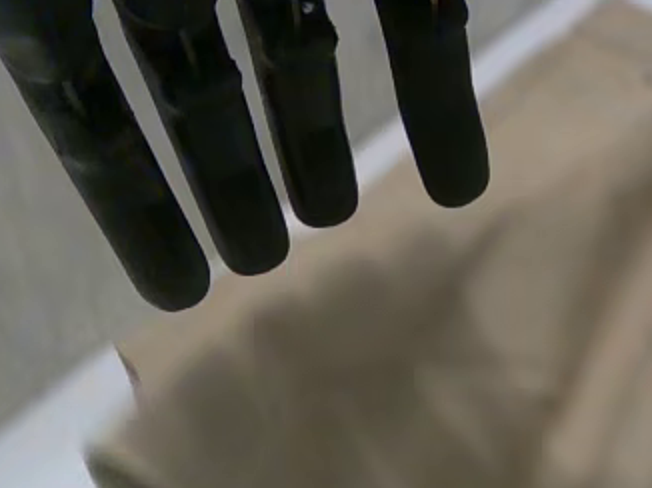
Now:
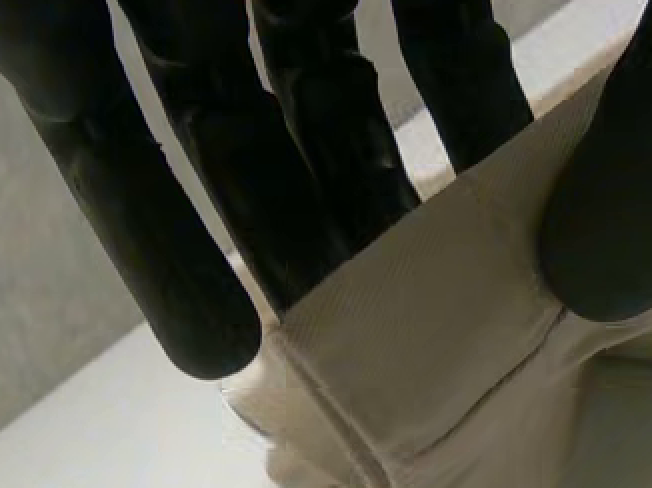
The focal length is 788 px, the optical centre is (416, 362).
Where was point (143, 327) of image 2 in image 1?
[59, 390]
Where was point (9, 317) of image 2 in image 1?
out of view
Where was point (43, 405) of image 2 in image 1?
out of view
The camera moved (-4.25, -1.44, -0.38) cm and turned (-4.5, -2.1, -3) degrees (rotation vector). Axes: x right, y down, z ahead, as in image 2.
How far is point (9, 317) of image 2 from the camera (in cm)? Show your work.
Same point in image 1: out of view, so can't triangulate
Estimated depth ≈ 64.9 cm
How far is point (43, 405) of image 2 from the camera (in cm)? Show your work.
Same point in image 1: out of view, so can't triangulate
Estimated depth ≈ 67.0 cm
